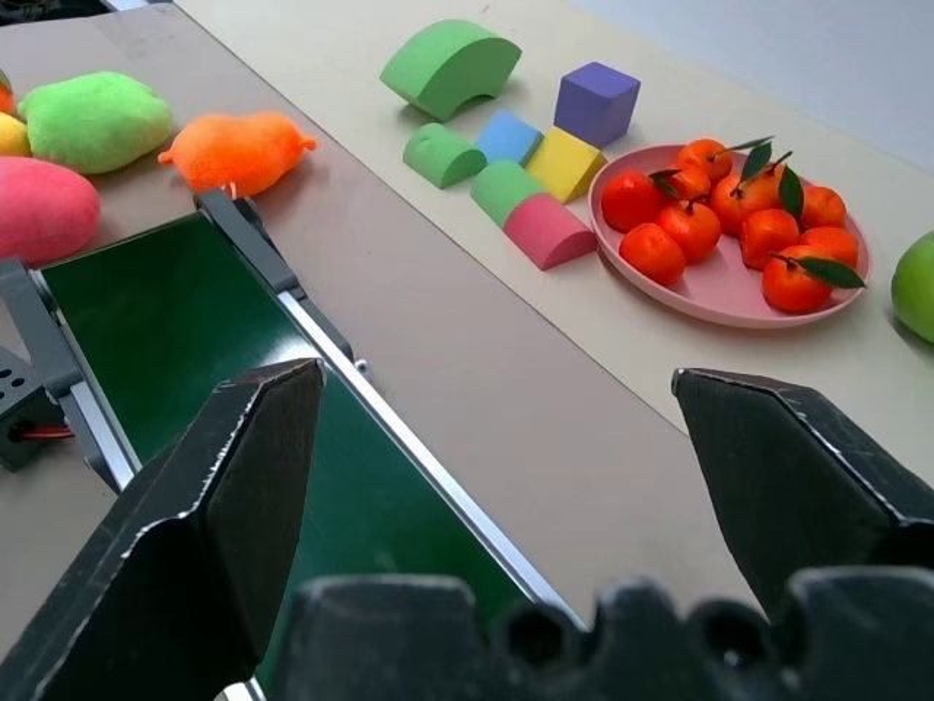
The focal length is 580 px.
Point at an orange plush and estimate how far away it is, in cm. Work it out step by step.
Position in the image: (240, 149)
Edge pixels: (159, 158), (304, 154)
Span in pixels = sqrt((304 - 159)^2 + (158 - 154)^2) = 145 px
True span ≈ 10.2 cm
Depth = focal length * true span / span in pixels = 580 * 10.2 / 145 = 40.8 cm
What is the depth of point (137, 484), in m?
0.06
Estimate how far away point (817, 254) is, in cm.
34.8
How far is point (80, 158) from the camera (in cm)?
39.7
